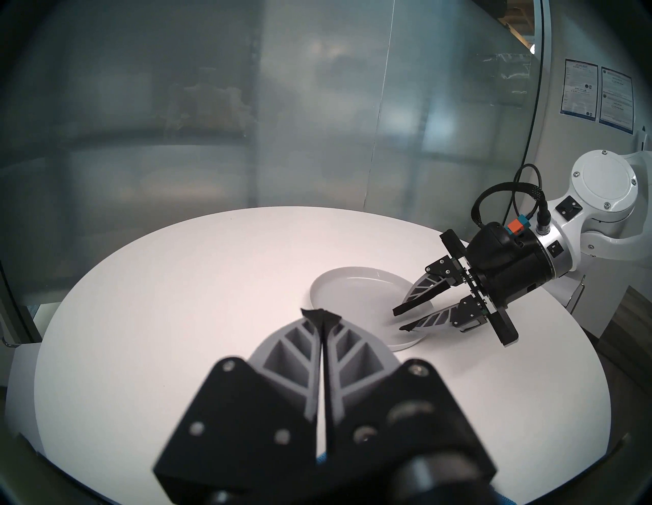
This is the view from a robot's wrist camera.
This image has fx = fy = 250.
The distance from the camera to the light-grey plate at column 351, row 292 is 40.3 centimetres.
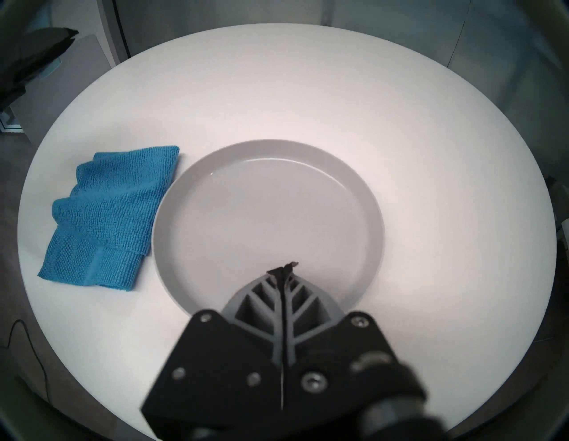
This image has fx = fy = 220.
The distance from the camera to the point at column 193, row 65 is 38.4 centimetres.
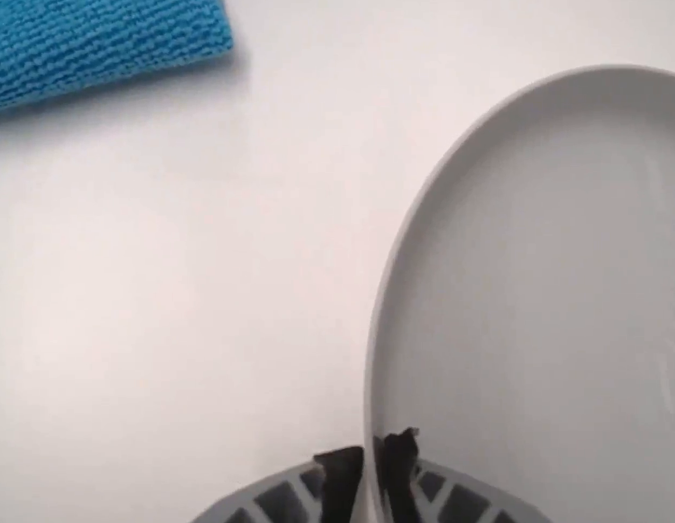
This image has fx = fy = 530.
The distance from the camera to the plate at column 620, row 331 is 14.2 centimetres.
